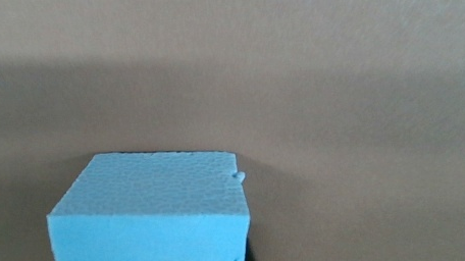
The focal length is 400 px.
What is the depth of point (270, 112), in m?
0.159
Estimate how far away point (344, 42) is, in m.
0.151
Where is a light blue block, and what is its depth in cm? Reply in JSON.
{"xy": [149, 226], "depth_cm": 11.3}
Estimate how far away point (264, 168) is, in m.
0.164
